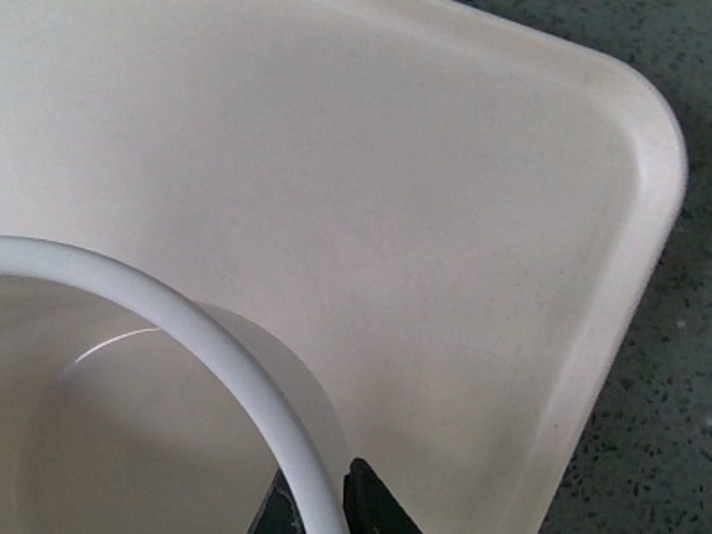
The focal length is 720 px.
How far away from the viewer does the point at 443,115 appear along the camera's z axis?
0.219m

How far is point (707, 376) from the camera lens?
206 millimetres

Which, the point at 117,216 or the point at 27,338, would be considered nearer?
the point at 27,338

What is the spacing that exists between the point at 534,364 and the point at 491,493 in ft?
0.125

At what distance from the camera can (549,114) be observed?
0.715ft

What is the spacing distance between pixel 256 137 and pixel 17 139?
7.7cm

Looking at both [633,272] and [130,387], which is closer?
[130,387]

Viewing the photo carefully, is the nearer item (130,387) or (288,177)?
(130,387)

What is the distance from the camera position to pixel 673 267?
212 mm

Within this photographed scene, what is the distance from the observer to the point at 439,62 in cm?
22.2

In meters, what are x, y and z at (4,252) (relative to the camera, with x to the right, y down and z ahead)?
(-0.042, -0.002, 0.081)

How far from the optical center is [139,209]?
0.215m

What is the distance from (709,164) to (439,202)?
0.076 metres

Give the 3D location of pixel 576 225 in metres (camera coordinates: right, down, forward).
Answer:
(0.062, -0.011, 0.213)

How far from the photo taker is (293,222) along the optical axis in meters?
0.214

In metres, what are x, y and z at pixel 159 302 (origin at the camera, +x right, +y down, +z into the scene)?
(-0.023, 0.004, 0.081)

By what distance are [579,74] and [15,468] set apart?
0.184m

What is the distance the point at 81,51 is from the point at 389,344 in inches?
5.28

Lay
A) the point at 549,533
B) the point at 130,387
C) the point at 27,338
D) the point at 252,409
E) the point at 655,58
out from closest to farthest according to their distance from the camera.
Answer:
the point at 252,409 < the point at 27,338 < the point at 130,387 < the point at 549,533 < the point at 655,58

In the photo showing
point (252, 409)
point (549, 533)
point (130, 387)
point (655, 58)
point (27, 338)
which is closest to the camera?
point (252, 409)

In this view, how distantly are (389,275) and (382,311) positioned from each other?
11 mm

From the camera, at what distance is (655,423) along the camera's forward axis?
0.670 ft

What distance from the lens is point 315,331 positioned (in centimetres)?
20.8
